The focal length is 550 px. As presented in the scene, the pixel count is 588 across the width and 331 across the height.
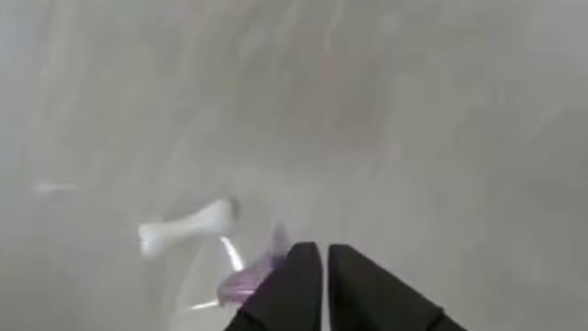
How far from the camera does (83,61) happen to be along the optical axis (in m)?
0.12

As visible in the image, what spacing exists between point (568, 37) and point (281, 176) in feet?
0.24

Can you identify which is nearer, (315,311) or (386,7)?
(315,311)

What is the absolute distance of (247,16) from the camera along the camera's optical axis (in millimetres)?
121

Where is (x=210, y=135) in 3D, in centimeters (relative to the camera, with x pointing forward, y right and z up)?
(13.1, -2.0, 0.7)

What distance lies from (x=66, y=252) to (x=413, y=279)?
92mm

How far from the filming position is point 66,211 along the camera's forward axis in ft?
0.45

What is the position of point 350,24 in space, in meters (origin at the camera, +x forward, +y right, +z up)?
(0.122, 0.012, 0.031)

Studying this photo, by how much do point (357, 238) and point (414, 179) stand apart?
21mm

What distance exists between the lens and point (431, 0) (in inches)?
4.76

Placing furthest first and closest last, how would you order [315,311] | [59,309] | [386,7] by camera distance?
1. [59,309]
2. [386,7]
3. [315,311]

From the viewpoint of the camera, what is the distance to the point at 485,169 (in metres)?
0.14

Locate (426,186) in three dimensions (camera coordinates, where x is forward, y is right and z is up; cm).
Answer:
(13.7, 3.3, -0.5)

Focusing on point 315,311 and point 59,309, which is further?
point 59,309

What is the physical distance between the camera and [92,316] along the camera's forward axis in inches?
5.84

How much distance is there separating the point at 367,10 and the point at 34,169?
0.09 metres

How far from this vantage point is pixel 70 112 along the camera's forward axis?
128 mm

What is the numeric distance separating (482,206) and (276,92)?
0.06 meters

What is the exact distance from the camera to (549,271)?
0.15 meters

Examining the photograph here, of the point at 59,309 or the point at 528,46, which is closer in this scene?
the point at 528,46

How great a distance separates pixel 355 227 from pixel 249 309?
6.9cm

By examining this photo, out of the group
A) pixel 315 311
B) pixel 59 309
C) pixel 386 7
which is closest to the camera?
pixel 315 311

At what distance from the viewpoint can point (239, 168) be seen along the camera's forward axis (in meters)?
0.13
